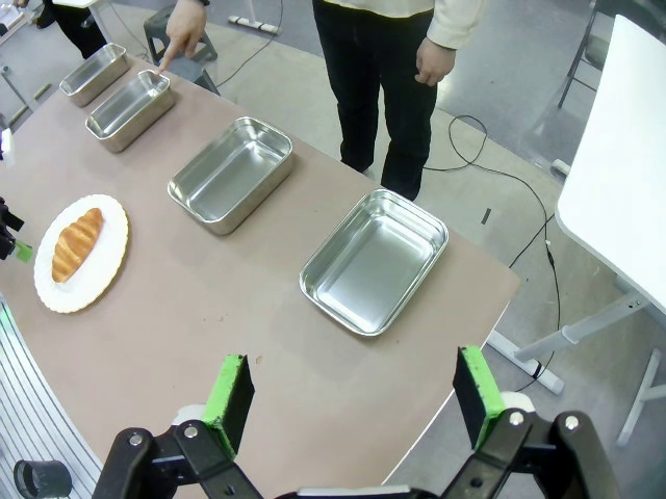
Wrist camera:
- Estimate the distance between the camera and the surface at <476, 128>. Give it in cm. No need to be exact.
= 177
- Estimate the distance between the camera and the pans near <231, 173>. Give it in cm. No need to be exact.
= 60
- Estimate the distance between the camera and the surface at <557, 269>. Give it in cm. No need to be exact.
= 141
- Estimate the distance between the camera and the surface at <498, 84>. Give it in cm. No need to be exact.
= 191
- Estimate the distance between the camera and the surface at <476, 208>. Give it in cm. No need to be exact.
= 157
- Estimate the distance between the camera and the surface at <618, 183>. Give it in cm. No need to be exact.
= 56
